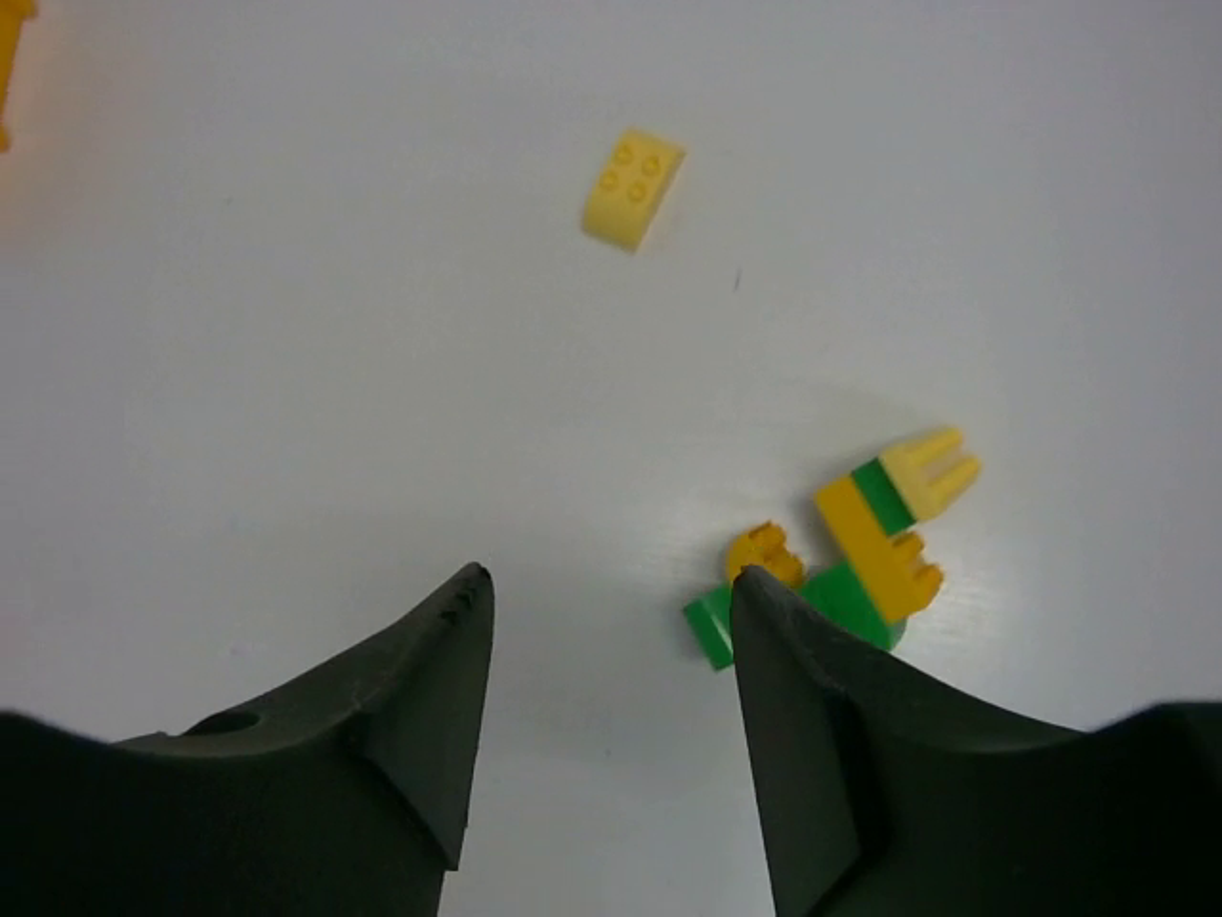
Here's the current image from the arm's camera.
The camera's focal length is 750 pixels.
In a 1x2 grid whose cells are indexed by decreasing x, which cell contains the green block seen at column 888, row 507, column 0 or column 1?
column 0
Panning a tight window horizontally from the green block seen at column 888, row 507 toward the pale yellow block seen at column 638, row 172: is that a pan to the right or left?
left
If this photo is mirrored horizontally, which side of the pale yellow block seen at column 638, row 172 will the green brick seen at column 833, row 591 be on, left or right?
left
